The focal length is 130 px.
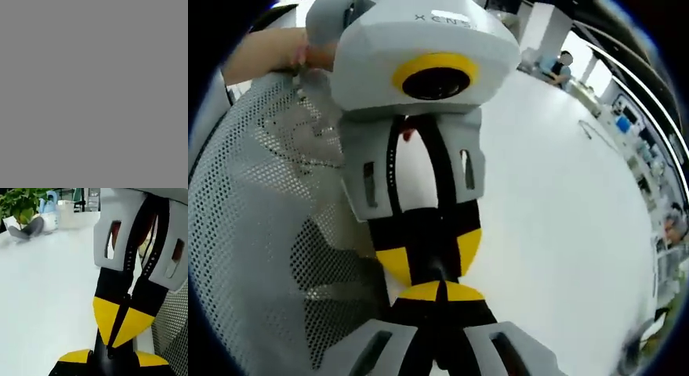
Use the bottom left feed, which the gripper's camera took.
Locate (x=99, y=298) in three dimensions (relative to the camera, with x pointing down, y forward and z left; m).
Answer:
(0.012, 0.097, -0.004)

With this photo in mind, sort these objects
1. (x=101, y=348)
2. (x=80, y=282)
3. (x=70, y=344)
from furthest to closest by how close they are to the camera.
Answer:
(x=80, y=282) → (x=70, y=344) → (x=101, y=348)

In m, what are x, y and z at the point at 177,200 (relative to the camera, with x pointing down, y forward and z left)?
(-0.052, 0.059, -0.049)

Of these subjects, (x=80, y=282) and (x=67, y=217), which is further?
(x=67, y=217)

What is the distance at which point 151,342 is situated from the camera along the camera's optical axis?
0.13 meters

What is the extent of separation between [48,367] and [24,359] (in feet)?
0.11

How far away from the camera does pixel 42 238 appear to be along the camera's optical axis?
1.661 ft

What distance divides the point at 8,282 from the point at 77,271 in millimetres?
162

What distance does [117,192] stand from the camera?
74 millimetres

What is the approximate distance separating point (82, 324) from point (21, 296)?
5.05 inches

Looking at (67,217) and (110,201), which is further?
(67,217)

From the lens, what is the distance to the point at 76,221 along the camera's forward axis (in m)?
0.80

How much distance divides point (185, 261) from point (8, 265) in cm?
40.2

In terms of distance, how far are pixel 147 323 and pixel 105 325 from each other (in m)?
0.03

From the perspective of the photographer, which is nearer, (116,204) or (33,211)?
(116,204)

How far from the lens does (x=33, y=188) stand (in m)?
0.46

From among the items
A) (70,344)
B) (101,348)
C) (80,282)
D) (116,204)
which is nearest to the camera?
(116,204)

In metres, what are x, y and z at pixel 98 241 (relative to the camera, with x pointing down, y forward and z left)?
(-0.028, 0.090, -0.002)

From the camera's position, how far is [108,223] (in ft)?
0.28

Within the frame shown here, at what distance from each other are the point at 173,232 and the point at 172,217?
0.01 metres

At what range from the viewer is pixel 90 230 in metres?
0.55

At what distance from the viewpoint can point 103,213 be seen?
83 millimetres

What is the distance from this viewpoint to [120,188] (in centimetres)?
7.2
